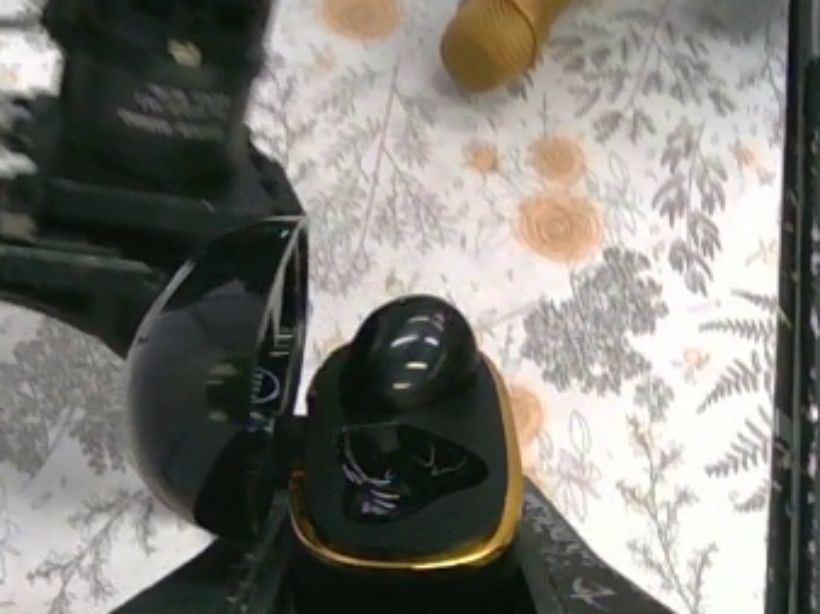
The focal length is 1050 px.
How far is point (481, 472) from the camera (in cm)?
11.2
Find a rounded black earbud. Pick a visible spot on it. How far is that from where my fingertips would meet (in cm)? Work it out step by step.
Where the fingertips would meet: pixel (404, 497), depth ≈ 14.9 cm
Rounded black earbud: pixel (411, 367), depth ≈ 11.7 cm
Forward = object depth - fingertip depth = 11.7 - 14.9 = -3.2 cm
Right of the fingertips ≈ 0.1 cm
Down from the fingertips ≈ -1.8 cm
Straight-line distance = √(forward² + right² + down²) = √((-3.2)² + 0.1² + (-1.8)²) = 3.7 cm
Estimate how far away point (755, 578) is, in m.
0.428
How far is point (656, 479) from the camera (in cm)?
44.7
